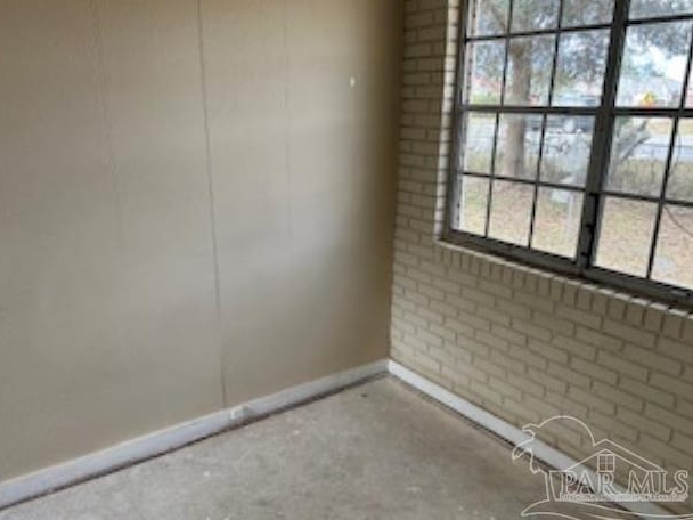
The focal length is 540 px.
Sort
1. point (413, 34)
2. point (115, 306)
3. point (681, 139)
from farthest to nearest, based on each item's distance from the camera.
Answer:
point (413, 34), point (115, 306), point (681, 139)

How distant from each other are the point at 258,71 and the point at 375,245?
1.13 meters

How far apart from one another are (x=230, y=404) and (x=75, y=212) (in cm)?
119

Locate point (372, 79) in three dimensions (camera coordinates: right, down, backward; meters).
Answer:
(0.13, -0.92, -2.78)

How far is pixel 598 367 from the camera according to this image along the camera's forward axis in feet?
7.25

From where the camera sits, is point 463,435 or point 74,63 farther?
point 463,435

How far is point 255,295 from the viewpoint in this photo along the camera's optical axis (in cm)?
268

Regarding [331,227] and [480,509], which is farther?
[331,227]

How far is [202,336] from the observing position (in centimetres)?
256

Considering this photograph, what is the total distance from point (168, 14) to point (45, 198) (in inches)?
34.0

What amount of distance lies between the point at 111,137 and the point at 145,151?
0.14m

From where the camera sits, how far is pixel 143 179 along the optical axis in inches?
88.0

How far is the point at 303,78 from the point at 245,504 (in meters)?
1.89

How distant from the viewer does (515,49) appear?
95.2 inches

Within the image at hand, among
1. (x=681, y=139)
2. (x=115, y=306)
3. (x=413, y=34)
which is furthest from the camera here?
(x=413, y=34)

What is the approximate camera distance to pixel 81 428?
2.32m

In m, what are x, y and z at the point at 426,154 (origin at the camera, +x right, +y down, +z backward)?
(0.42, -0.55, -2.83)

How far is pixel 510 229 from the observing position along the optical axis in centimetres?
255

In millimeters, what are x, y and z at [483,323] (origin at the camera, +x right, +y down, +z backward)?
(677, 312, -2670)

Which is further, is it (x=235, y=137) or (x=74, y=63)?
(x=235, y=137)

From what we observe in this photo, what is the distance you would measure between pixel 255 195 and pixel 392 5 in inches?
47.4

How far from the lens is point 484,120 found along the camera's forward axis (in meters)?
2.60

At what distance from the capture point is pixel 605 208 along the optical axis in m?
2.18
